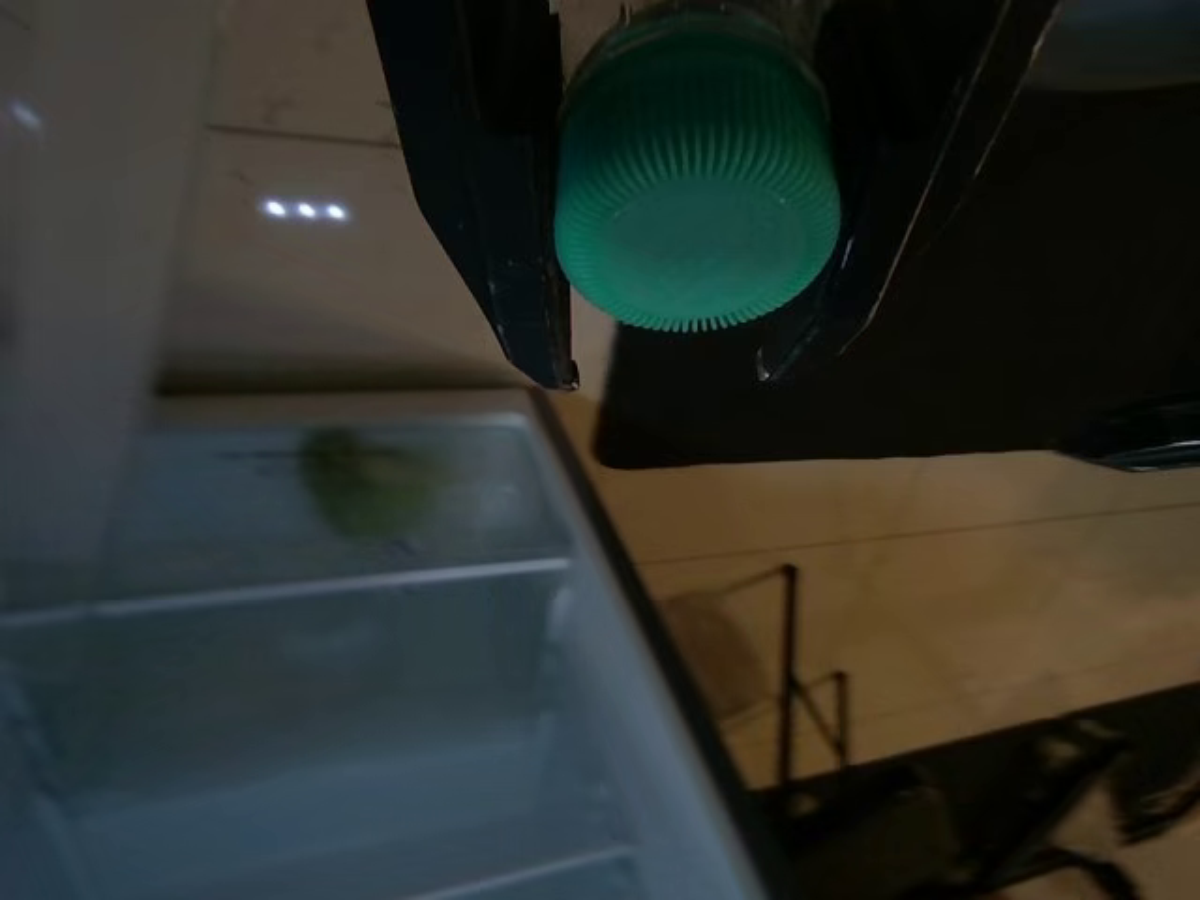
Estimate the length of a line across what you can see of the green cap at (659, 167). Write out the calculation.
True span: about 2.7 cm
Edges: (557, 167), (833, 167)
Span in the image = 833 - 557 = 276 px
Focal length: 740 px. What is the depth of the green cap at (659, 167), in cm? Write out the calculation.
Depth = focal length * true span / span in the image = 740 * 2.7 / 276 = 7.2 cm
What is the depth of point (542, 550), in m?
0.679
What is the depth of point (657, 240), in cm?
7.4
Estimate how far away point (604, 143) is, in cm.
6.9
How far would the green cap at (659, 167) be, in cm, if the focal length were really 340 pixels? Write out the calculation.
Depth = focal length * true span / span in the image = 340 * 2.7 / 276 = 3.3 cm
